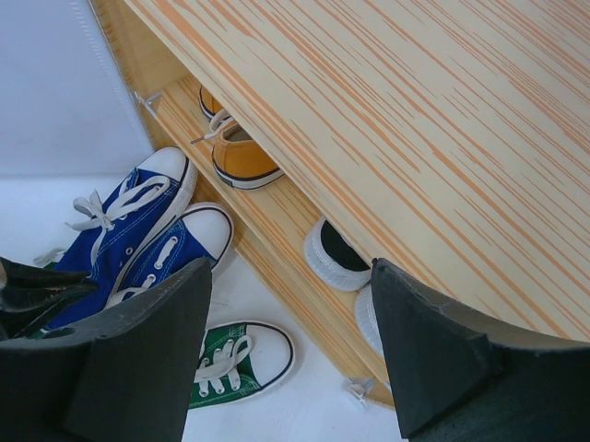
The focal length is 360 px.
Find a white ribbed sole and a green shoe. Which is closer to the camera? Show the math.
White ribbed sole: at (345, 280), depth ≈ 32.2 cm
Green shoe: at (246, 356), depth ≈ 41.7 cm
Depths: 32.2 < 41.7
Closer: white ribbed sole
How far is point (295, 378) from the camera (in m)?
0.455
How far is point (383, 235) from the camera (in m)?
0.188
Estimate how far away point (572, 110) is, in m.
0.236
